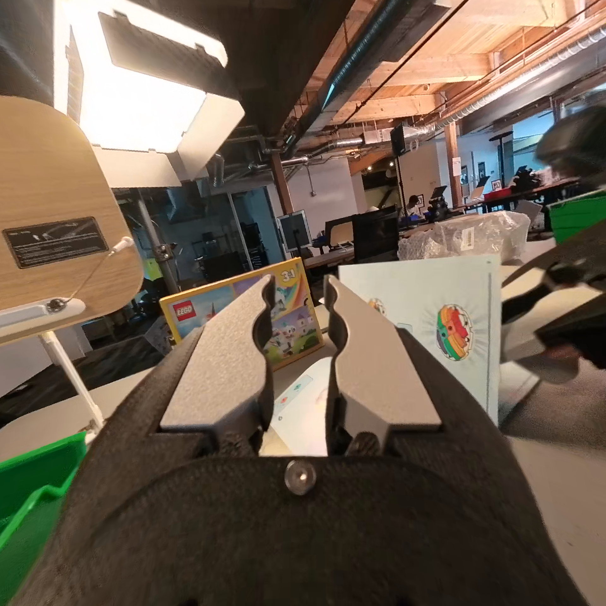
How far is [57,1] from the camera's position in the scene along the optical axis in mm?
279

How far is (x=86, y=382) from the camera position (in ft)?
9.568

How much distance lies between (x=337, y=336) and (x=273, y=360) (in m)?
0.268

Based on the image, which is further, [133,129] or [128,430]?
[133,129]

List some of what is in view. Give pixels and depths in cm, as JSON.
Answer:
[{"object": "desk", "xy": [541, 485], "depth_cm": 14.6}, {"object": "yellow lego box", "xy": [293, 328], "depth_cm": 37.0}]

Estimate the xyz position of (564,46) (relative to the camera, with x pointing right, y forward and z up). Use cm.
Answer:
(418.4, 406.8, 410.3)

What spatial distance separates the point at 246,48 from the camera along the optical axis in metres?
3.274

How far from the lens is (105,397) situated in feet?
1.400

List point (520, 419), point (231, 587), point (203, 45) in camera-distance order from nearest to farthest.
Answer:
point (231, 587) < point (520, 419) < point (203, 45)

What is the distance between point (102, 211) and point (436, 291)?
340mm

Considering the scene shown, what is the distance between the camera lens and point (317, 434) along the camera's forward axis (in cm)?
21.5

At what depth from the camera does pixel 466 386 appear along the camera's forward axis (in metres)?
0.184

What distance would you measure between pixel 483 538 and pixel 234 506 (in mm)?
43

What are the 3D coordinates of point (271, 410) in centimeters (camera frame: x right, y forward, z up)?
(-1.0, 7.8, -3.3)

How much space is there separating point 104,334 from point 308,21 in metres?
5.585

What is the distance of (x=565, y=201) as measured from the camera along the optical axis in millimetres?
520

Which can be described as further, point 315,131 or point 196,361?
point 315,131

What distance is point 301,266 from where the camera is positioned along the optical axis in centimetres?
36.9
